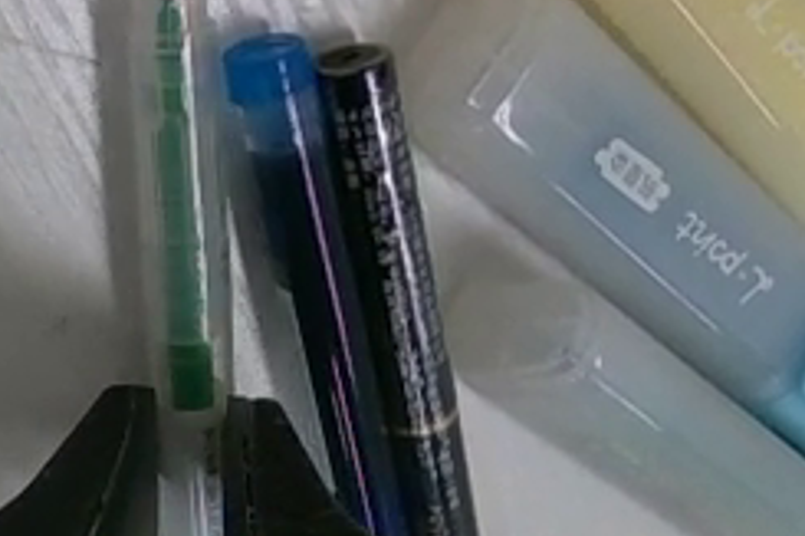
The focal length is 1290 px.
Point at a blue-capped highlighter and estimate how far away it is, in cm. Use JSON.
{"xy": [530, 100], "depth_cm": 14.5}
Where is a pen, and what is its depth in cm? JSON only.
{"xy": [274, 83], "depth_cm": 13.6}
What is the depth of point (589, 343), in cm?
15.4
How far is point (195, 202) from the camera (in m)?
0.140
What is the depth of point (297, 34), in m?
0.142
